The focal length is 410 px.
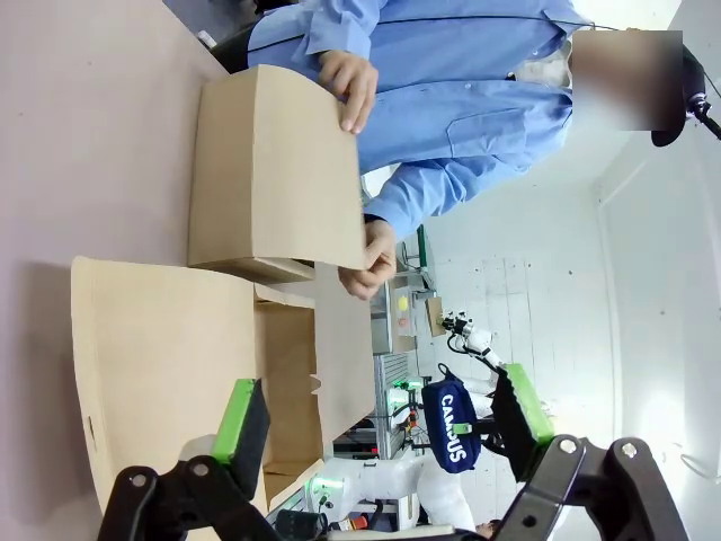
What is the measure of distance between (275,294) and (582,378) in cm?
343.4

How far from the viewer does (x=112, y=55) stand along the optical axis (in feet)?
0.998

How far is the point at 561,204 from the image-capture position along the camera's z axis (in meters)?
3.435

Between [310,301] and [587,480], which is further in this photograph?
[310,301]

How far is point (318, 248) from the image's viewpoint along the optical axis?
0.500 metres

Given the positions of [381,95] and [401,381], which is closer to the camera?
[381,95]

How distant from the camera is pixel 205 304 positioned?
1.074 feet

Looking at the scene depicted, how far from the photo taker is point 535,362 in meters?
3.252

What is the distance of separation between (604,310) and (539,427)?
3749 millimetres

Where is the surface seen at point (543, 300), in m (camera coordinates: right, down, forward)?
(1.603, 0.208, 3.337)

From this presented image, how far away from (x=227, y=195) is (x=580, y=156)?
3361 mm

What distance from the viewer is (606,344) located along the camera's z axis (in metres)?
3.116

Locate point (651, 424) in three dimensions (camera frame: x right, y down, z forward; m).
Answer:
(2.218, 1.125, 2.409)

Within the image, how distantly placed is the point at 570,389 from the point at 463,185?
3.087 meters

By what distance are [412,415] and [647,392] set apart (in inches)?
76.17

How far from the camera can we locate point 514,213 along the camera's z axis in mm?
3515

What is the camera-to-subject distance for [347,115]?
0.533 meters

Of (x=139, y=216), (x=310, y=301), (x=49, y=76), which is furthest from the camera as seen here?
(x=310, y=301)

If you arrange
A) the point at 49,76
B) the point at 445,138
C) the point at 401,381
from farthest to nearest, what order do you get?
the point at 401,381 > the point at 445,138 > the point at 49,76

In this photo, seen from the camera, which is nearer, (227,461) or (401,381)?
(227,461)

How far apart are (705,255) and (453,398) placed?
7.556 ft

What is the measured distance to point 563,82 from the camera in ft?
1.983

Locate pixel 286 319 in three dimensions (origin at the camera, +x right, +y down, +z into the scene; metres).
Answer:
(-0.109, 0.063, 0.592)
